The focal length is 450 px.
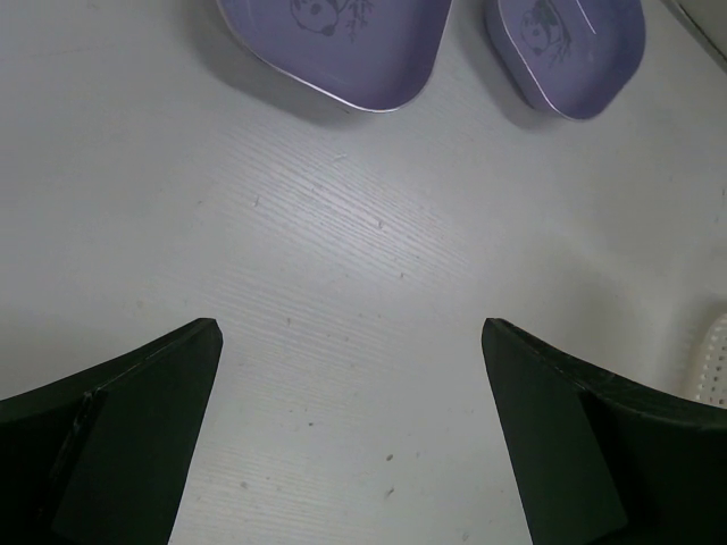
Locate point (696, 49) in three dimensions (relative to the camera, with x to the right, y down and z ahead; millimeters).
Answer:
(344, -240, 459)

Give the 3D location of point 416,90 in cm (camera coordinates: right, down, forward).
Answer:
(3.2, -12.2, 28.6)

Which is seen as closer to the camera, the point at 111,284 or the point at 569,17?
the point at 111,284

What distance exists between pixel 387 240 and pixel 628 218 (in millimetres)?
263

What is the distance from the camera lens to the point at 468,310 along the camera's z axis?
35.0 cm

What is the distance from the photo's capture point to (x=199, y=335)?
0.436 ft

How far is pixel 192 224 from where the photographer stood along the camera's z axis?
0.26m

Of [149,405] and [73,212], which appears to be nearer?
[149,405]

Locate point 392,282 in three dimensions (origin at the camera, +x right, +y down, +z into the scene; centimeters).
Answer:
(1.9, 0.2, 32.1)

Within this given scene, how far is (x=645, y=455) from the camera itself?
6.5cm

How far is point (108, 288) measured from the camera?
24.6 cm

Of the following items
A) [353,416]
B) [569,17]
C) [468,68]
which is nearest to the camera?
[353,416]

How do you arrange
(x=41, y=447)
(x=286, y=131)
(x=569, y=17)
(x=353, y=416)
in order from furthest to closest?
(x=569, y=17) → (x=353, y=416) → (x=286, y=131) → (x=41, y=447)

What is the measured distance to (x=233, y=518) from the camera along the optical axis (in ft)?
0.92

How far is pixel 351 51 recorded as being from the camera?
0.973 feet

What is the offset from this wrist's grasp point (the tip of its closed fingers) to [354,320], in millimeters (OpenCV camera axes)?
(-2, 13, 161)

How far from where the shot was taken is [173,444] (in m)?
0.12

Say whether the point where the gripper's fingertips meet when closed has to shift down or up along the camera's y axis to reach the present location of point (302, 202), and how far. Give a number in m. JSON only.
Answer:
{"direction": "up", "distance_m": 0.066}

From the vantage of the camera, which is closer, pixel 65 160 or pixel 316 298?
pixel 65 160

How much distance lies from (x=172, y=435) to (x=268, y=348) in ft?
0.56

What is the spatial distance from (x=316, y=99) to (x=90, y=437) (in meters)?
0.26

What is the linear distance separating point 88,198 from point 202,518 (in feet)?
0.66

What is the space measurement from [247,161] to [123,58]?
3.31 inches

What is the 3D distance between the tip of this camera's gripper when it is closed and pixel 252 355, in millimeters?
151

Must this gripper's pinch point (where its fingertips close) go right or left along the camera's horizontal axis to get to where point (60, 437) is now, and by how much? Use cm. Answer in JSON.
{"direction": "left", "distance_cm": 4.5}

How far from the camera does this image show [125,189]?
24.7 centimetres

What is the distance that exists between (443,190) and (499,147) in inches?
2.56
